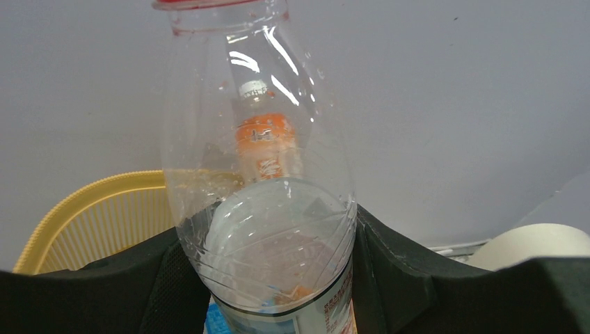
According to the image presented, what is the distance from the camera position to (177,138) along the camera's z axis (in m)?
0.339

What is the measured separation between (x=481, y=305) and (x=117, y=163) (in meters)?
0.395

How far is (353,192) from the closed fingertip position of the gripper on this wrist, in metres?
0.371

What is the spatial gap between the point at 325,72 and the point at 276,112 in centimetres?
7.0

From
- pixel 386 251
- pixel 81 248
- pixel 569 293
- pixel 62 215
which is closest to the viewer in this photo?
pixel 569 293

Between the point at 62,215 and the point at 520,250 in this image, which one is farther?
the point at 520,250

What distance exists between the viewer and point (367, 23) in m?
0.305

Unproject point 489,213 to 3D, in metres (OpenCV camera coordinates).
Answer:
(0.470, 0.105, 0.733)

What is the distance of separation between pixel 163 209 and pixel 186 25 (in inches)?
7.15

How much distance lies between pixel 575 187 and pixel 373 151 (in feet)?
2.115

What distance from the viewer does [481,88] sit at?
16.21 inches

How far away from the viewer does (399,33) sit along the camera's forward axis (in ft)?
1.051

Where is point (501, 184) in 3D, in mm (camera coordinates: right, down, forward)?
(437, 30, 640)

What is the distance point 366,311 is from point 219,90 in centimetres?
26.0

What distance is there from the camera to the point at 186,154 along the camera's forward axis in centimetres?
34.7

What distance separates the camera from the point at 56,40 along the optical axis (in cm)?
25.6

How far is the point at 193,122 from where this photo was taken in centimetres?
32.4

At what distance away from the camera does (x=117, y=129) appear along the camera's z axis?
32.5cm

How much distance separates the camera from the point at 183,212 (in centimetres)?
32.1

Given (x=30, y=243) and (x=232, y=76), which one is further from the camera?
(x=232, y=76)

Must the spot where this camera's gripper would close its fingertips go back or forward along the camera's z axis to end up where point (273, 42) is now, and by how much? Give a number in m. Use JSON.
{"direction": "forward", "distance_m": 0.143}

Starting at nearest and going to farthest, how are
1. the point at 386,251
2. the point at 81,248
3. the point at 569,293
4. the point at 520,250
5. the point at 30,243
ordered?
the point at 569,293 → the point at 386,251 → the point at 30,243 → the point at 81,248 → the point at 520,250

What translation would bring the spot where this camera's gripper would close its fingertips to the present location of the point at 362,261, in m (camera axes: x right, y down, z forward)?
(0.031, 0.014, -0.039)

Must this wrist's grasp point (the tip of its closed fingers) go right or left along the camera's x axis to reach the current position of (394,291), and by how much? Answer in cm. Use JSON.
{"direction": "right", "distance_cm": 3.2}

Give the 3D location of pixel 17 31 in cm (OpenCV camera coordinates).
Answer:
(-23.1, -11.4, 24.6)

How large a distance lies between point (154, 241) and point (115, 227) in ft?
0.793

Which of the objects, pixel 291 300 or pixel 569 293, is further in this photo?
pixel 291 300
